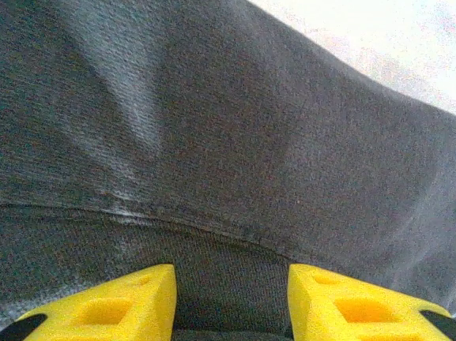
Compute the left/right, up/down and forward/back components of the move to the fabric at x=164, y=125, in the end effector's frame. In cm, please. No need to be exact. The gripper should go 2 cm left, 4 cm up and 1 cm forward.
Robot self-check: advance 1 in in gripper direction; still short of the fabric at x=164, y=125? no
